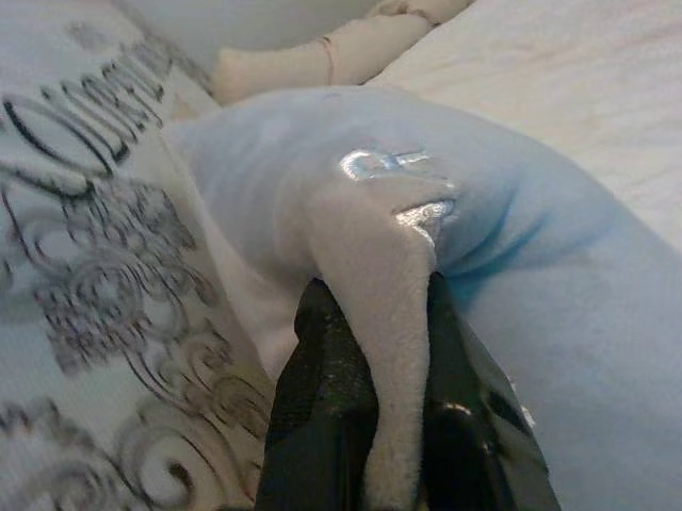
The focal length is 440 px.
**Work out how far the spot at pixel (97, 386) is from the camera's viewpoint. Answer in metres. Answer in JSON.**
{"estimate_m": 0.146}

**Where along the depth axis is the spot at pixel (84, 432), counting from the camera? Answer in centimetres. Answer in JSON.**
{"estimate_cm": 13.2}

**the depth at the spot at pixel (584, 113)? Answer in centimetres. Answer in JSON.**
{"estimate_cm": 52.5}

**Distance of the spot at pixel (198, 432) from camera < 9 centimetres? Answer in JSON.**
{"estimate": false}

